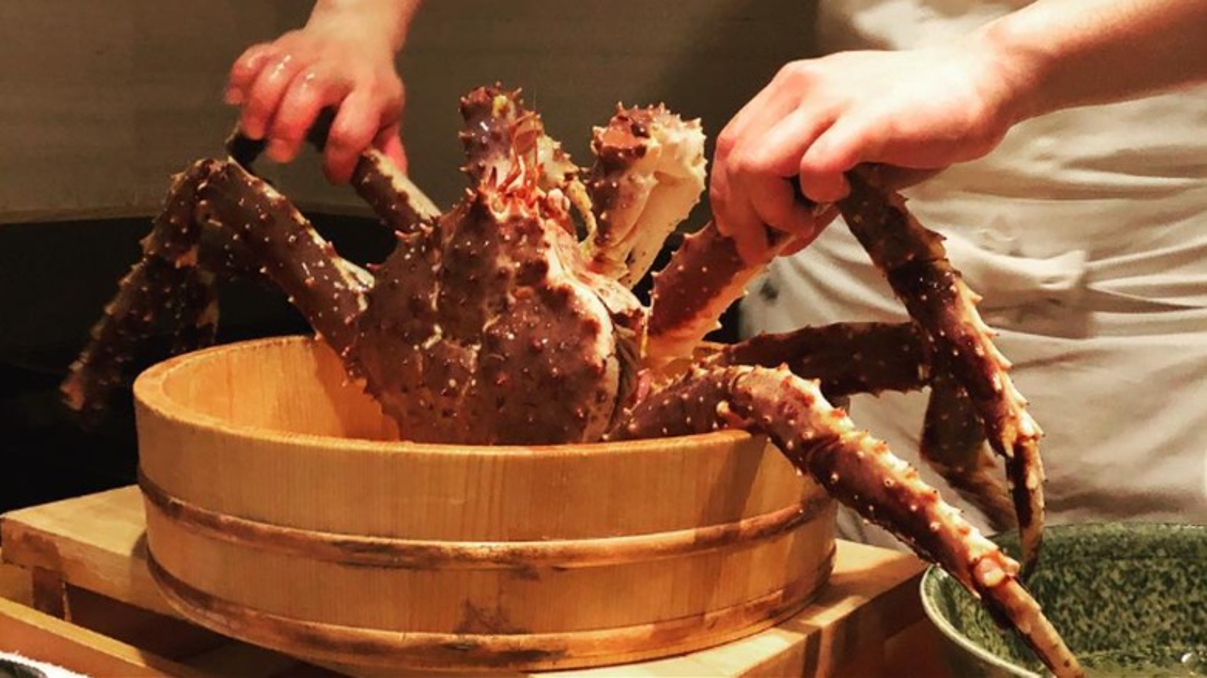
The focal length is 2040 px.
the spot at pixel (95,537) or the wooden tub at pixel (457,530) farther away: The spot at pixel (95,537)
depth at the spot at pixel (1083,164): 1.71 m
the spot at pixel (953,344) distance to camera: 1.29 m
